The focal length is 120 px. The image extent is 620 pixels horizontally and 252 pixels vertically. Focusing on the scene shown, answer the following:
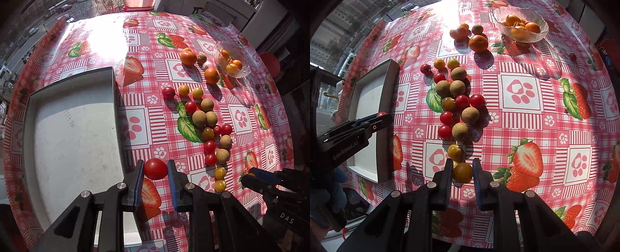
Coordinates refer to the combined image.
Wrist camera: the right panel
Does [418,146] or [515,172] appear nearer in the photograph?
[515,172]

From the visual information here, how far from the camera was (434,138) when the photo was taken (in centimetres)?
19.4

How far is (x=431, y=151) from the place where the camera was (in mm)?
193

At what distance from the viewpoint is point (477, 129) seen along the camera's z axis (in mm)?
177

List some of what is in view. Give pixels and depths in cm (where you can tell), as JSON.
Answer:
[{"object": "glass bowl", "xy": [542, 32]}, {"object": "lone red fruit", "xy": [572, 57]}, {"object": "strawberry-print tablecloth", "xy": [552, 120], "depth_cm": 14.9}, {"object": "yellow cherry tomato", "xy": [462, 172], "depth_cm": 11.3}, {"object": "box", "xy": [368, 100], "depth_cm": 25.1}]

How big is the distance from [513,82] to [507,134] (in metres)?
0.085

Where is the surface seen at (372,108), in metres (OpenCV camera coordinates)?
(-0.235, -0.061, 0.241)

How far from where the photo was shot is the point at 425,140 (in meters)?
0.197

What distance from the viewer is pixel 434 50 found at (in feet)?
0.713

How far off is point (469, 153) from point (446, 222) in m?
0.142

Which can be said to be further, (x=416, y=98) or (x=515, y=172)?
(x=416, y=98)

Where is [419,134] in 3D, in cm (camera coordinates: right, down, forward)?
(-7.6, 0.3, 20.2)

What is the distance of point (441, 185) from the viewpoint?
0.081 m

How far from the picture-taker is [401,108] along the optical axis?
0.219 metres

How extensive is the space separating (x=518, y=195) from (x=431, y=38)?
34.5 centimetres

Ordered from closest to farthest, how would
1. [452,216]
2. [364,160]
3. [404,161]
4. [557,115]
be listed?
[557,115] < [452,216] < [404,161] < [364,160]

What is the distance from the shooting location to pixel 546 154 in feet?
0.485

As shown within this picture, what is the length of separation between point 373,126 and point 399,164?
0.109 metres
